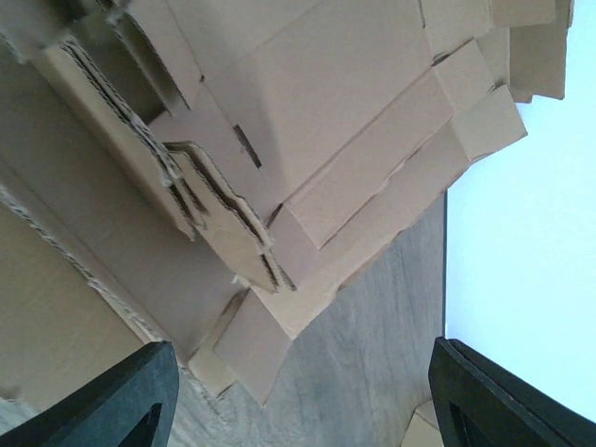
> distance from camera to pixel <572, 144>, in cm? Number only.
33.0
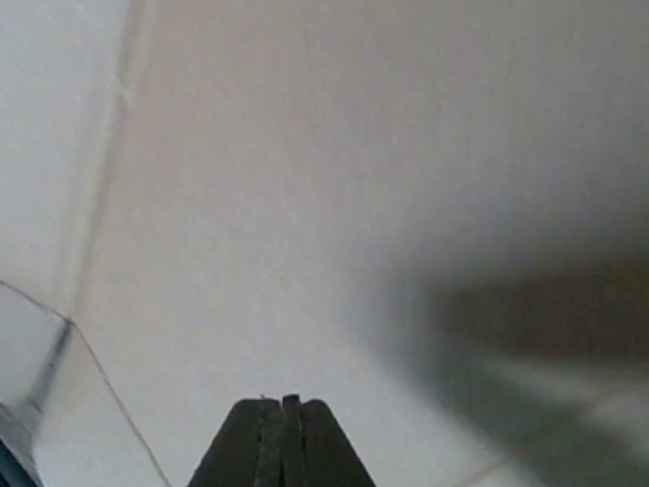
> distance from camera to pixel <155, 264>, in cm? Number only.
16.3
